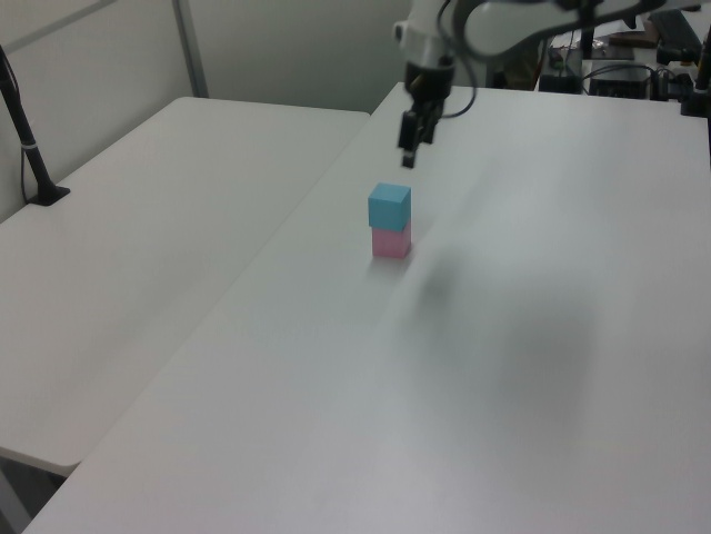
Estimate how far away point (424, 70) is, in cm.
102.8
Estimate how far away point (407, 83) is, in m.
1.039
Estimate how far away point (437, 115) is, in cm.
110.4
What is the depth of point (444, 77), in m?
1.013
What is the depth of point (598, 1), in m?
0.812
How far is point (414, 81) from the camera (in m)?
1.022
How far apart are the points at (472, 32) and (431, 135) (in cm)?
30.7
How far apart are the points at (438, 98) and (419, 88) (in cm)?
3.3
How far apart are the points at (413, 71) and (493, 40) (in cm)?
18.6
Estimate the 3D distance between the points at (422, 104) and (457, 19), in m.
0.179
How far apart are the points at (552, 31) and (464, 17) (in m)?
0.110
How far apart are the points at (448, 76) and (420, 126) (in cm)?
9.3
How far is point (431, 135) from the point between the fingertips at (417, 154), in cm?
4.7
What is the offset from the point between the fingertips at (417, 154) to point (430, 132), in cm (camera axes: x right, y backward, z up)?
2.4, -1.5, 3.8
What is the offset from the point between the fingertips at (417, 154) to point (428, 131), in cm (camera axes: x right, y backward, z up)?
2.0, -1.6, 4.0
